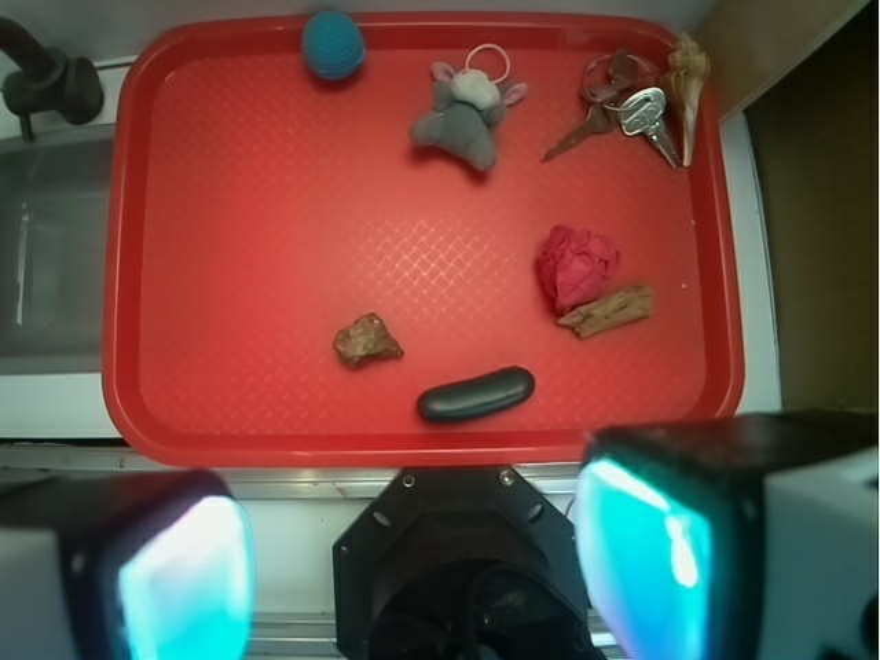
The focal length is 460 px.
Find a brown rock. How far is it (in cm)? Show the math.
Position in the image: (369, 341)
Edge pixels: (341, 361), (389, 332)
Size in the image = sqrt((389 - 341)**2 + (361 - 332)**2) = 56 px
Actual size ~ 3.5 cm
Distance = focal length * actual size / size in the image = 460 * 3.5 / 56 = 28.8 cm
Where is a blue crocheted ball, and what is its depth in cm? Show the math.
Position in the image: (334, 44)
Edge pixels: (301, 46), (365, 46)
Size in the image = 365 - 301 = 64 px
Actual size ~ 4.1 cm
Distance = focal length * actual size / size in the image = 460 * 4.1 / 64 = 29.5 cm
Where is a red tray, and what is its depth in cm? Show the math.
Position in the image: (248, 275)
Edge pixels: (108, 244), (731, 235)
Size in the image = sqrt((731 - 108)**2 + (244 - 235)**2) = 623 px
Actual size ~ 41.2 cm
Distance = focal length * actual size / size in the image = 460 * 41.2 / 623 = 30.4 cm
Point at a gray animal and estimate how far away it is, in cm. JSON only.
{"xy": [465, 118], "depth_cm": 27.8}
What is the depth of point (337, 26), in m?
0.280
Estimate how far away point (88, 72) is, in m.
0.292
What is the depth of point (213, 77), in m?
0.306
